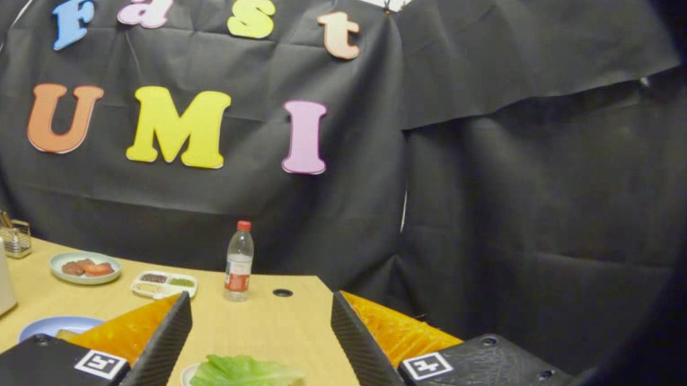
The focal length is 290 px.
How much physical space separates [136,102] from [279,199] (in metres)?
0.678

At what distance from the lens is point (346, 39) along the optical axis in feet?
3.651

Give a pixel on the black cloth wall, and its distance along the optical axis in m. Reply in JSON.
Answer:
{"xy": [498, 197], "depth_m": 0.761}

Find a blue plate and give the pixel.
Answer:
(47,328)

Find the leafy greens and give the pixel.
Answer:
[241, 381]

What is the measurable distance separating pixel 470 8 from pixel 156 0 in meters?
1.256

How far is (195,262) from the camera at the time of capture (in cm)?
90.9

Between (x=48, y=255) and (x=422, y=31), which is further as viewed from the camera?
(x=422, y=31)

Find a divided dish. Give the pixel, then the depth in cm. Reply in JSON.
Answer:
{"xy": [162, 284], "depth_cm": 58.6}

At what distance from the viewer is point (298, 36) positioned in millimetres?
1032

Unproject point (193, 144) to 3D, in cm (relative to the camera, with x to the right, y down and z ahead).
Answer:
(-51.7, -18.9, 89.8)

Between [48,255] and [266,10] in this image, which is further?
[266,10]

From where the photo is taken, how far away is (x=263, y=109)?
99.7cm

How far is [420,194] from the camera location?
1109 millimetres

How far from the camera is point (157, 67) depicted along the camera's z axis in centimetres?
80.5

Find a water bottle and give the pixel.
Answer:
(239, 261)

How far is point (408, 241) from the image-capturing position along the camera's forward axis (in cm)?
114.8

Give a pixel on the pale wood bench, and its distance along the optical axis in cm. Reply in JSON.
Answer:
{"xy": [266, 328], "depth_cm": 50.1}

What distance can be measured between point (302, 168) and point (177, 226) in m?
0.516

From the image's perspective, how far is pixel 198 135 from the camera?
903mm

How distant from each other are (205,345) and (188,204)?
642 mm

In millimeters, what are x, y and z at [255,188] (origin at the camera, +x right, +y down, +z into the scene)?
(-310, -18, 995)

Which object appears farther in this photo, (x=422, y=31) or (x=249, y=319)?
(x=422, y=31)
